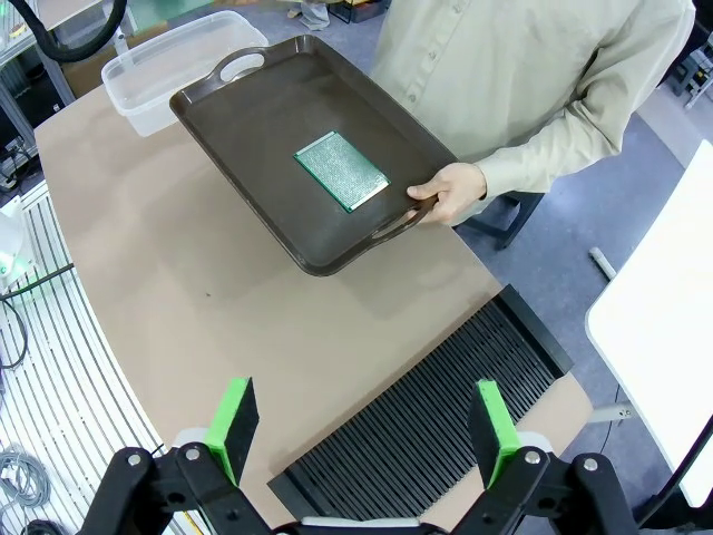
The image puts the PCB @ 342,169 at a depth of 544 millimetres.
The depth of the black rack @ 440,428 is 560 millimetres.
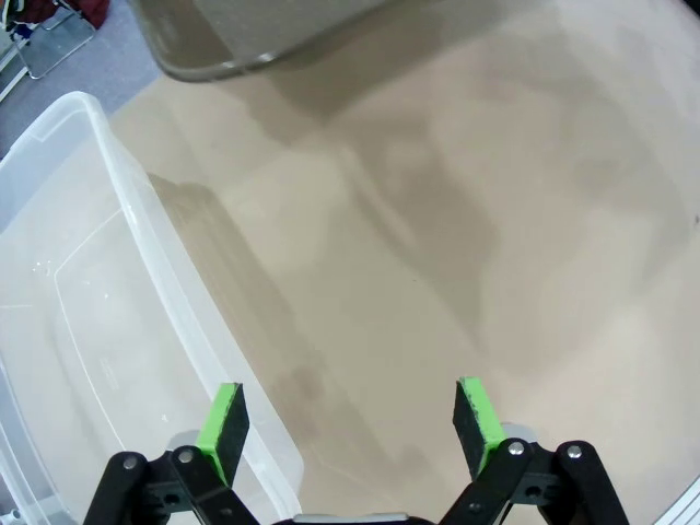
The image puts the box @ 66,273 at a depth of 297 millimetres.
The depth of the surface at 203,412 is 261 millimetres.
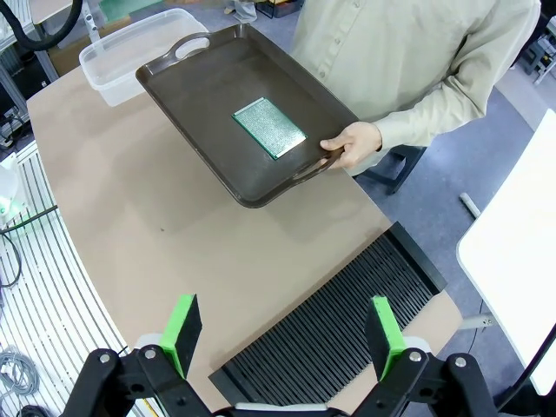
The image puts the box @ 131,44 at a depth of 731 millimetres.
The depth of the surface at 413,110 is 556 millimetres.
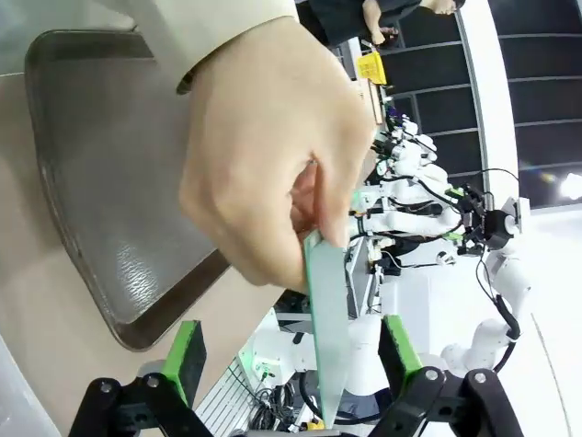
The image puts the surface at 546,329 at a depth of 2273 millimetres.
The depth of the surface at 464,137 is 4178 millimetres.
